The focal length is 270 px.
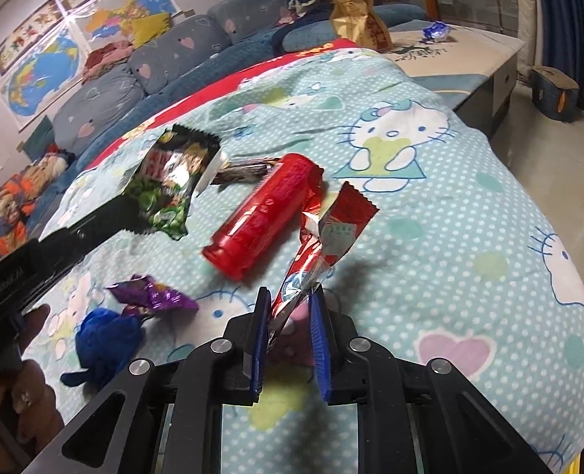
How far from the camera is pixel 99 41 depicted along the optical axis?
5.030 feet

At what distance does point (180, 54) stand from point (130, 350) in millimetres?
2635

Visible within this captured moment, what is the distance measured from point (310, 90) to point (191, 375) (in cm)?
33.5

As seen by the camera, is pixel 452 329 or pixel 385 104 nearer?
pixel 452 329

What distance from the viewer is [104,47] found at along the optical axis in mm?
1582

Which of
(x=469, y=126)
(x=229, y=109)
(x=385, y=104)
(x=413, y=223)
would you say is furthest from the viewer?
(x=469, y=126)

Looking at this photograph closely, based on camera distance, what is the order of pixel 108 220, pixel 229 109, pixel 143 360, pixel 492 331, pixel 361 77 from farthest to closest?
pixel 229 109 → pixel 361 77 → pixel 108 220 → pixel 492 331 → pixel 143 360

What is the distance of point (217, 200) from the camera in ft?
0.755

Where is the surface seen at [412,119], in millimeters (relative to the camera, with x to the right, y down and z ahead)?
(105, -101, 198)

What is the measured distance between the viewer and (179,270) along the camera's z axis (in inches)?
7.63

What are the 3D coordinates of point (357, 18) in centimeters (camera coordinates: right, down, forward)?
(23.0, -74.4, 66.2)

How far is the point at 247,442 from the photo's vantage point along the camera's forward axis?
102mm

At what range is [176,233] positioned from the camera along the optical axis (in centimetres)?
14.3

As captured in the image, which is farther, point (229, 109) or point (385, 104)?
point (229, 109)

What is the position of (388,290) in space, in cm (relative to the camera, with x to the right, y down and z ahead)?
(5.0, 2.7, 12.9)

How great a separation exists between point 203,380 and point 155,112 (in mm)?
1996

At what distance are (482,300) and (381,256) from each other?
0.062m

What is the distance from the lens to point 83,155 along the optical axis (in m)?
1.497

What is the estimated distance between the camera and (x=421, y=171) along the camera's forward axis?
0.169 meters

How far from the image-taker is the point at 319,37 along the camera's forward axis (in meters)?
1.349

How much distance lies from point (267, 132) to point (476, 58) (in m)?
0.872

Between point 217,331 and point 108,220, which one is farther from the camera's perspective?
point 217,331

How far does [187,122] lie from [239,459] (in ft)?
1.314
